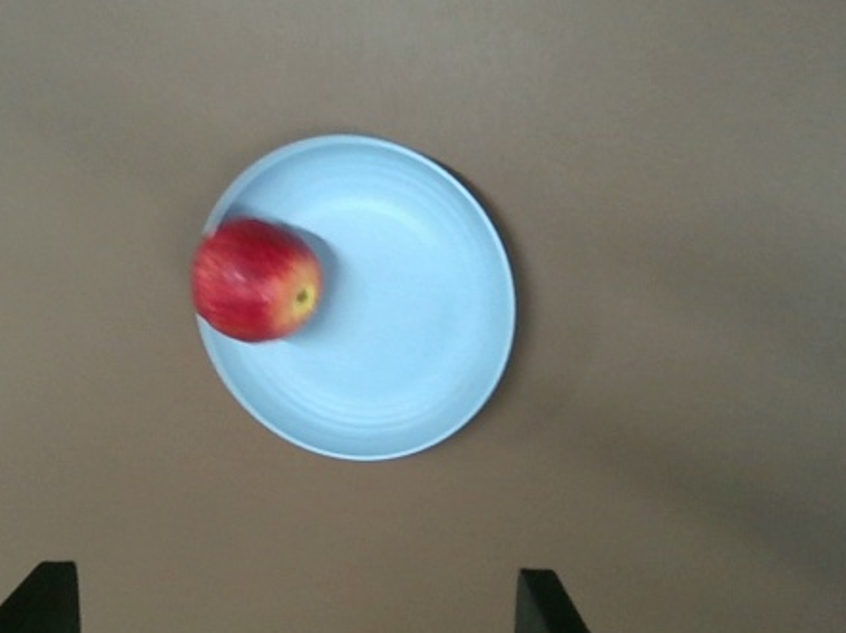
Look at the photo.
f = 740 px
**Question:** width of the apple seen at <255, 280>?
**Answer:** 7.5 centimetres

